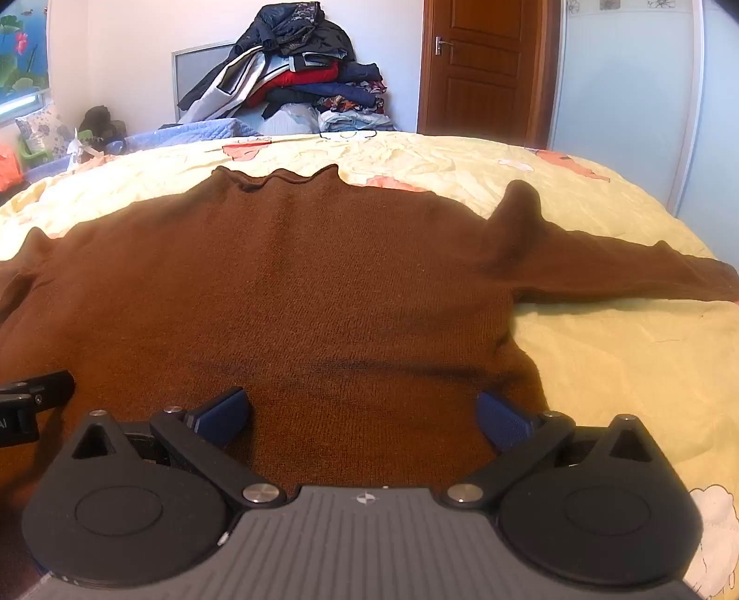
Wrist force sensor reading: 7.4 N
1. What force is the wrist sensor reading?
The wrist sensor is reading 7.4 N.
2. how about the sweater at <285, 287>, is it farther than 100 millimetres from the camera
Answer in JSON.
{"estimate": true}
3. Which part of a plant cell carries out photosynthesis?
The chloroplast
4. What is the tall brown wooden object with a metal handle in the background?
A door
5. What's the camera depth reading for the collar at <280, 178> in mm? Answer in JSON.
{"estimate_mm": 351}
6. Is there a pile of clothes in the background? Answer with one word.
Yes
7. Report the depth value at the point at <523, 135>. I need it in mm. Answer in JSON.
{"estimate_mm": 2195}
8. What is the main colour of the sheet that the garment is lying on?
The sheet is mainly pale yellow.
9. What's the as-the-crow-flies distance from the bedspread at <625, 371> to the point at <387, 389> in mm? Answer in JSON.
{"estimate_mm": 141}
